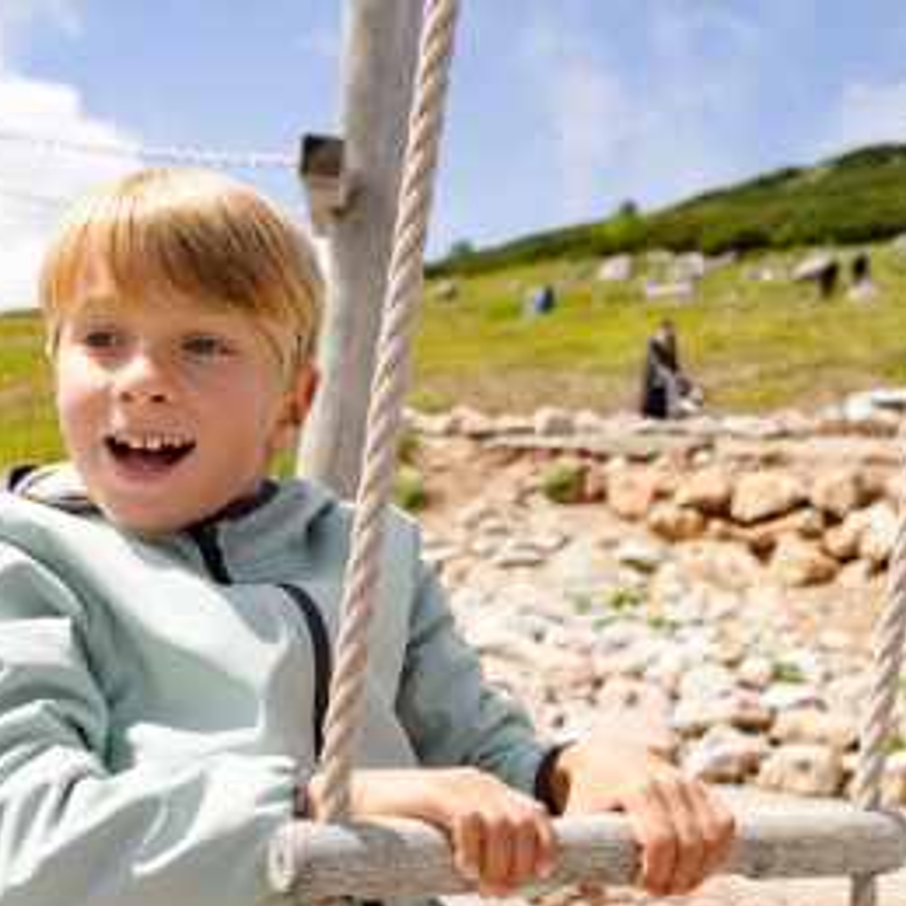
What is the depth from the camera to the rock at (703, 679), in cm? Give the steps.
Edges: (677, 682), (735, 679)
Actual span across the view ≈ 33.1 cm
Span in the image = √((735 − 677)² + (682 − 679)²) = 58 px
Focal length ≈ 1390 px
Distance = focal length × actual span ÷ span in the image = 1390 × 33.1 ÷ 58 = 793.3 cm
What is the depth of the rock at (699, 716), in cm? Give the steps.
Edges: (670, 719), (737, 711)
Actual span across the view ≈ 36.5 cm
Span in the image = √((737 − 670)² + (719 − 711)²) = 67 px
Distance = focal length × actual span ÷ span in the image = 1390 × 36.5 ÷ 67 = 757.2 cm
